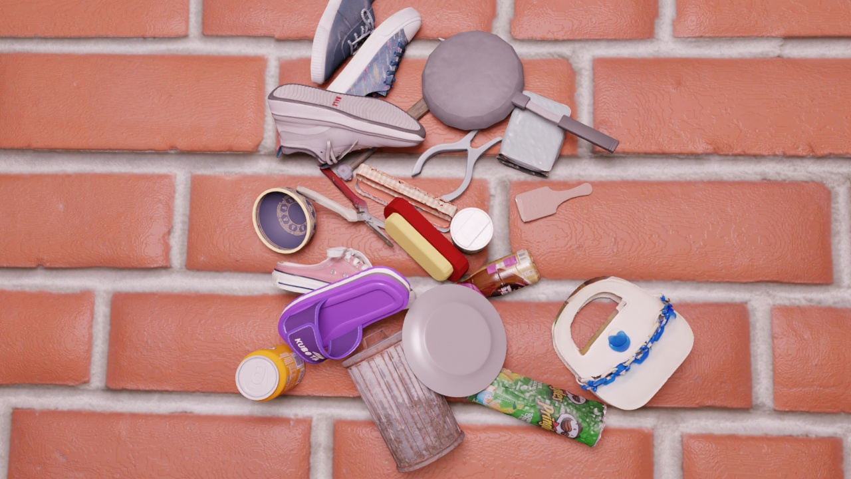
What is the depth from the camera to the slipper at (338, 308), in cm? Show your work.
Edge pixels: (282, 339), (410, 287)
True size across the line of sight ≈ 21.5 cm
Size in the image = √((410 - 282)² + (339 - 287)²) = 138 px
Focal length ≈ 610 px
Depth = focal length · true size / size in the image = 610 · 21.5 / 138 = 95.0 cm
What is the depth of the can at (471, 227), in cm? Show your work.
Edge pixels: (471, 207), (471, 254)
True size across the line of sight ≈ 7.7 cm
Size in the image = 254 - 207 = 47 px
Depth = focal length · true size / size in the image = 610 · 7.7 / 47 = 99.9 cm
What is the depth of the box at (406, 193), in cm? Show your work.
Edge pixels: (354, 175), (452, 218)
True size across the line of sight ≈ 18.3 cm
Size in the image = √((452 - 354)² + (218 - 175)²) = 107 px
Depth = focal length · true size / size in the image = 610 · 18.3 / 107 = 104.3 cm
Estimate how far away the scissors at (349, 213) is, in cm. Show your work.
Edge pixels: (296, 187), (393, 244)
True size across the line of sight ≈ 19.2 cm
Size in the image = √((393 - 296)² + (244 - 187)²) = 113 px
Depth = focal length · true size / size in the image = 610 · 19.2 / 113 = 103.6 cm
